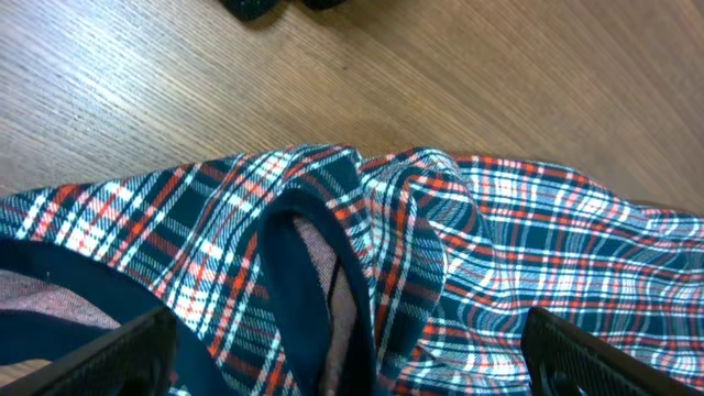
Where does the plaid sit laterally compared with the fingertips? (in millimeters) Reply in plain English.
The TCP must translate sideways to align with the plaid, by 72 millimeters to the right.

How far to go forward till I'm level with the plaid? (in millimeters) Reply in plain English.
In the pointing direction, the distance still to close between the jaws and the plaid is 129 millimeters.

